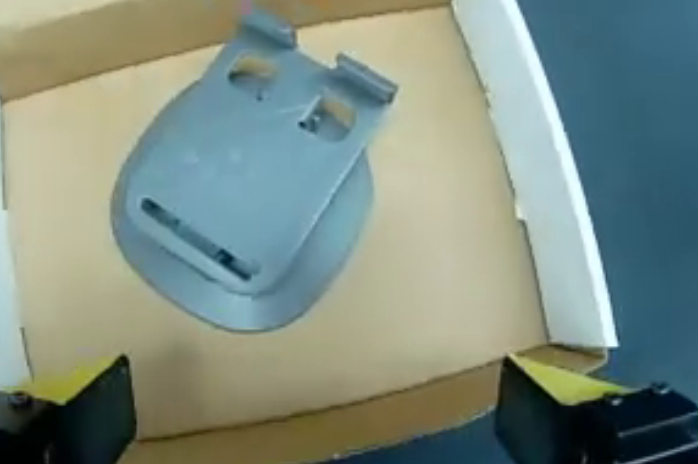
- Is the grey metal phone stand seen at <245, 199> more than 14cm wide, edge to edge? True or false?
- false
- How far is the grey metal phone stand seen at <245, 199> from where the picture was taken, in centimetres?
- 16.8cm
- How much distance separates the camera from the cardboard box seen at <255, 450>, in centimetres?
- 14.5cm
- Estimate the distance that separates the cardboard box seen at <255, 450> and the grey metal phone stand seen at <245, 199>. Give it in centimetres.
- 8.2cm
